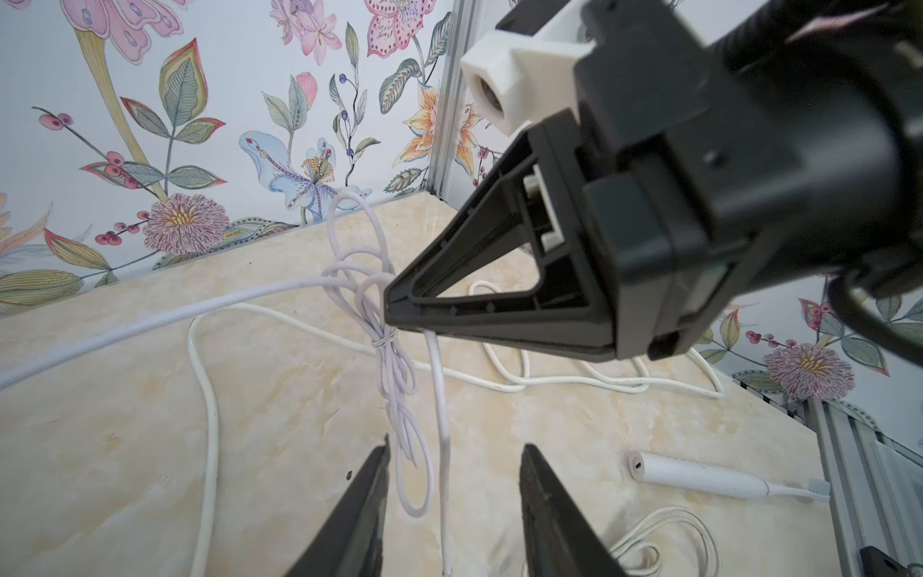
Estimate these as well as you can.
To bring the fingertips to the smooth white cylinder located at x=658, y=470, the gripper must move 19.4 cm right, 20.3 cm down and 13.8 cm forward.
